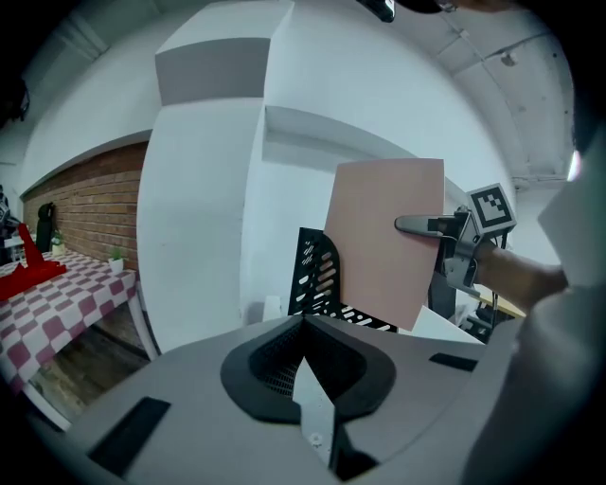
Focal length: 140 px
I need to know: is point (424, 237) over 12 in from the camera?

No.

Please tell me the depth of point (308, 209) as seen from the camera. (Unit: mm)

~602 mm.

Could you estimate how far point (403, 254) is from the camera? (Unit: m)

~0.214 m.

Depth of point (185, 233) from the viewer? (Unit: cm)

~36.9 cm.

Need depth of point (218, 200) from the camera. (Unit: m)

~0.373 m.

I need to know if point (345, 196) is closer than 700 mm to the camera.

Yes.

